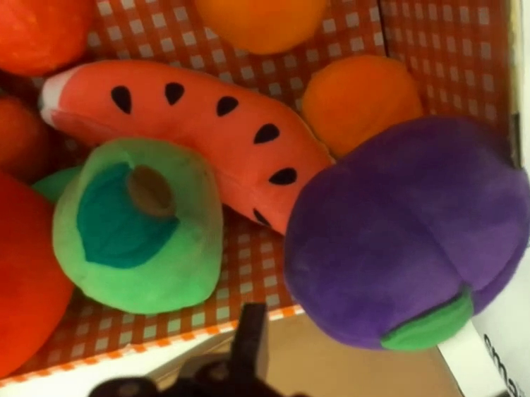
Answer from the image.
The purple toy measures 7.5 cm across.
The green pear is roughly 5.9 cm across.
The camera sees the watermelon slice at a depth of 21.3 cm.
